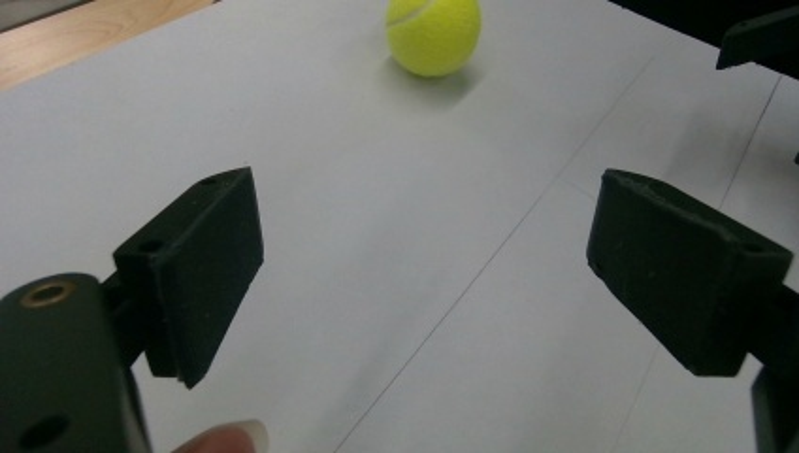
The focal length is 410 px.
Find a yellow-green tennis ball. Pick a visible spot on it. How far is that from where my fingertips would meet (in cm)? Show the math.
Where the fingertips would meet: at (417, 208), depth ≈ 10.8 cm
Yellow-green tennis ball: at (430, 25), depth ≈ 25.8 cm
Forward = object depth - fingertip depth = 25.8 - 10.8 = 15.0 cm
Right of the fingertips ≈ 1.5 cm
Down from the fingertips ≈ -12.3 cm
Straight-line distance = √(forward² + right² + down²) = √(15.0² + 1.5² + (-12.3)²) = 19.5 cm
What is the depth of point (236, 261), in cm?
8.9
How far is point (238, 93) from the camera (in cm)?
27.6
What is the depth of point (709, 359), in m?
0.072
